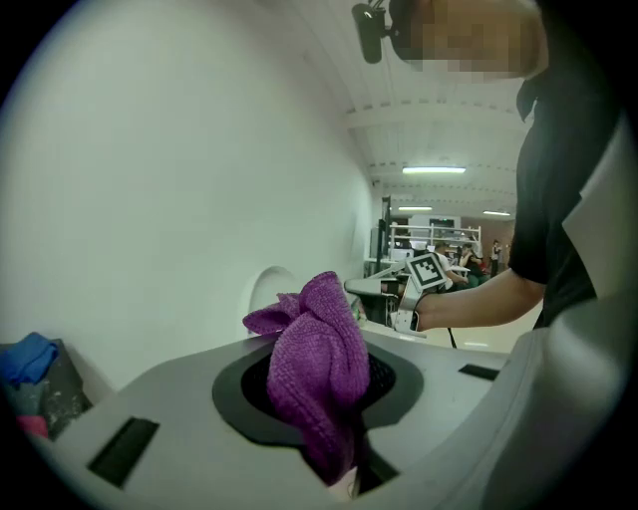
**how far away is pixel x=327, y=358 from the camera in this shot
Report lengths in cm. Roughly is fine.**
approx. 6 cm

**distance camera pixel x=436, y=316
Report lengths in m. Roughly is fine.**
approx. 0.22 m

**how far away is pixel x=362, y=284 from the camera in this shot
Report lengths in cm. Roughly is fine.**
approx. 28 cm

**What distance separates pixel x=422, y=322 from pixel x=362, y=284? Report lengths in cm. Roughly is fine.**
approx. 13 cm

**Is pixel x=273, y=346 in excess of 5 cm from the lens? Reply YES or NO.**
YES

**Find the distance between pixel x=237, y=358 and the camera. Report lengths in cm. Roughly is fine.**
approx. 6 cm

